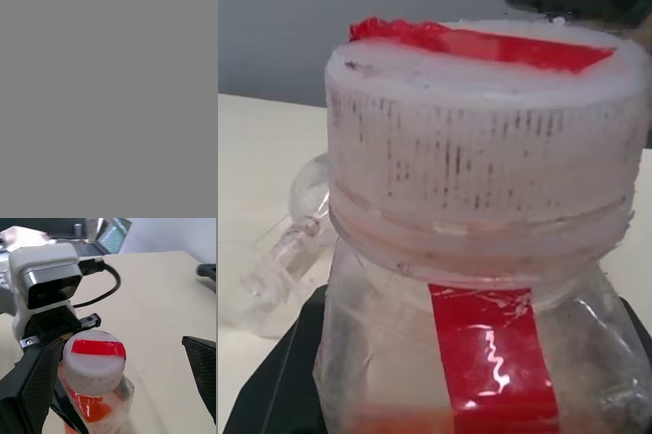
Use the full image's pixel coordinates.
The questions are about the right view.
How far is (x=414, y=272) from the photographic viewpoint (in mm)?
61

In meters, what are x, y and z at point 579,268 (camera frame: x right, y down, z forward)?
(0.019, 0.007, 0.063)

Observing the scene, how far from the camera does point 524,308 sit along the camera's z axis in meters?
0.06

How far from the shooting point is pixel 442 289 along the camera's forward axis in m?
0.06

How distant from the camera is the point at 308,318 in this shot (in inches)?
2.81

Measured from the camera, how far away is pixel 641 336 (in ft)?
0.23

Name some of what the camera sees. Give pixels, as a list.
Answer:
- wine glass [269, 270]

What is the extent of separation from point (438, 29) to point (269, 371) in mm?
55

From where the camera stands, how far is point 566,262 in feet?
0.20

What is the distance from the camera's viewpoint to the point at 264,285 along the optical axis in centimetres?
31.1

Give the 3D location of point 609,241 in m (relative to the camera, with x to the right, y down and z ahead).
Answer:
(0.023, 0.003, 0.065)

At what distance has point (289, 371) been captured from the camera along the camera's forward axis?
0.211 feet

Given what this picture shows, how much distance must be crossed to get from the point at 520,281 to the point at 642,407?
0.02 metres

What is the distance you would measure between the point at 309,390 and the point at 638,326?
4.7 centimetres
